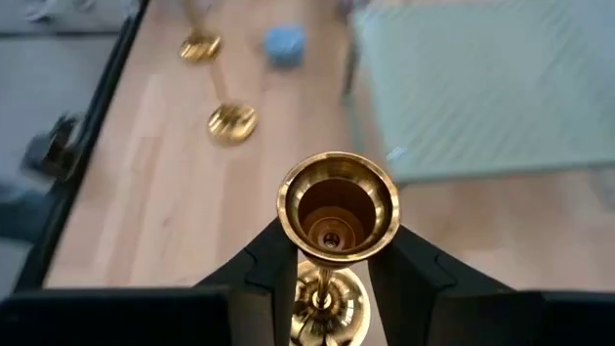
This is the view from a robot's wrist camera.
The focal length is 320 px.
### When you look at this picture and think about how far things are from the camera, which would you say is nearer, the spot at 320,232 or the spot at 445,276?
The spot at 445,276.

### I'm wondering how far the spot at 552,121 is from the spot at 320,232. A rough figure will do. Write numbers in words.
Twenty-eight centimetres.

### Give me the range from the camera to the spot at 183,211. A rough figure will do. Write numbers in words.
Thirty-nine centimetres.

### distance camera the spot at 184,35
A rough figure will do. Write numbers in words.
Fifty-four centimetres.

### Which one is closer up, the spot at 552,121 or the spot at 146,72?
The spot at 552,121.

